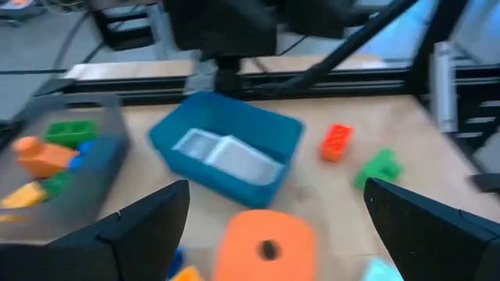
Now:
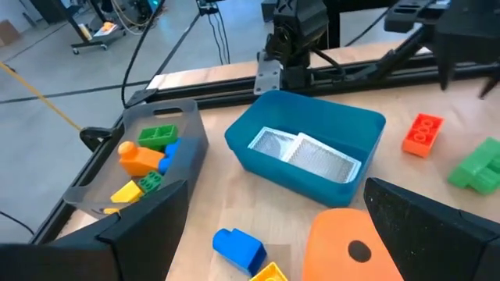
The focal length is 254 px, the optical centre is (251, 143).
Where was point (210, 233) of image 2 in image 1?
hidden
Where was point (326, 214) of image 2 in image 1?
[241, 215]
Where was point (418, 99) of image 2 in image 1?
[335, 110]
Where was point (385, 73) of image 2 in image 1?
[309, 84]
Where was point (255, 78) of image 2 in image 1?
[186, 78]
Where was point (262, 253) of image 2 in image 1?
[182, 256]
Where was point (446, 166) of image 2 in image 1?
[353, 170]
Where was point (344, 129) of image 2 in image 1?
[269, 133]
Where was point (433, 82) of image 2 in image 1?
[350, 96]
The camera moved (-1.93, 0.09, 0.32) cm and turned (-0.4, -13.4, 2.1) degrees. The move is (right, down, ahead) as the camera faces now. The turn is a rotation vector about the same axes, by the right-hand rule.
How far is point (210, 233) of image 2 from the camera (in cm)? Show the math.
In image 1: hidden, so can't triangulate
Estimated depth ≈ 32.6 cm
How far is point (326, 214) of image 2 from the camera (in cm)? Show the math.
In image 1: (241, 215)
Lens distortion: small
Corrected for the turn = (241, 215) rotated by (0.4, 13.4, -2.1) degrees = (304, 214)
Shift in x = 304 - 326 = -22 px
Pixels from centre = 304 - 251 = 53 px
Depth = (focal length · move right - pixels from centre · move ahead) / shift = (254 · (-1.93) - 53 · 0.32) / (-22) = (-490.22 - 16.96) / (-22) = -507.18 / (-22) = 23.1 cm
